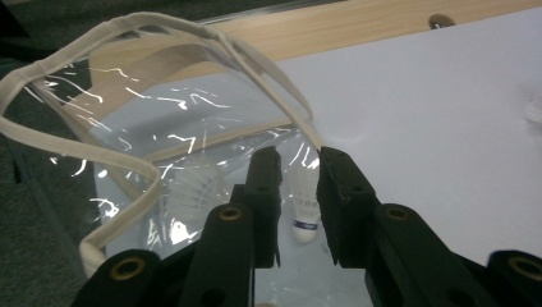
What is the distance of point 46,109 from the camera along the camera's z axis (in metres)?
0.220

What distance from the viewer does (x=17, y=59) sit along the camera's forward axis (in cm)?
107.8

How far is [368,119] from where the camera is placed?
366 mm

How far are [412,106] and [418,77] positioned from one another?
5.3 cm

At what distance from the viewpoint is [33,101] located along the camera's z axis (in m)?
0.213

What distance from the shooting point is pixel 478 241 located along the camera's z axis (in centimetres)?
32.6

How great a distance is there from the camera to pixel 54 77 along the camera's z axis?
0.215 metres

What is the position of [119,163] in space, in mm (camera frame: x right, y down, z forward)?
(-104, 6, 188)

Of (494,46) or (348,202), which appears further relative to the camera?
(494,46)

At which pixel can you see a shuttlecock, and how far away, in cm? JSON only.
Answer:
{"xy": [306, 211], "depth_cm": 29.5}

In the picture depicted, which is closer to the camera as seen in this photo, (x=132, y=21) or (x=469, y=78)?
(x=132, y=21)

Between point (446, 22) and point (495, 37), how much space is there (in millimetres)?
76

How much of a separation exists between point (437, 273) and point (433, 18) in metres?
0.541

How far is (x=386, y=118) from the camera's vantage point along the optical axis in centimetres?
36.9

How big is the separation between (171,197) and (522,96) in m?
0.507

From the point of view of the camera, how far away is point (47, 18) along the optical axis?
1155 mm

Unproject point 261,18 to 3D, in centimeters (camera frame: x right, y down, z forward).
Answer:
(-1.5, -20.8, 42.4)

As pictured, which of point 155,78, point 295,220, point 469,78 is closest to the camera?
point 155,78
